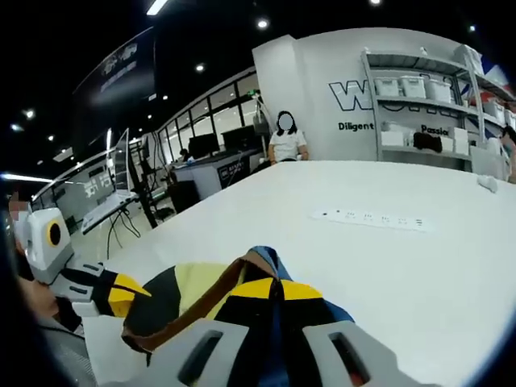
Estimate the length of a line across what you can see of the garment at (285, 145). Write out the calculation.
Actual span ≈ 41.5 cm
Edges: (274, 147), (306, 142)
Apparent span = sqrt((306 - 274)^2 + (147 - 142)^2) = 32 px
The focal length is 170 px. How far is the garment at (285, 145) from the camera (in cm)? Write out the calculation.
Distance from the camera = focal length * actual span / apparent span = 170 * 41.5 / 32 = 220.5 cm
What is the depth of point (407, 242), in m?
0.226
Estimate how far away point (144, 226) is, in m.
2.564
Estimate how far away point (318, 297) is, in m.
0.081
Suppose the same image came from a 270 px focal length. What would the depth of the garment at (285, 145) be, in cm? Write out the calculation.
Distance from the camera = focal length * actual span / apparent span = 270 * 41.5 / 32 = 350.2 cm
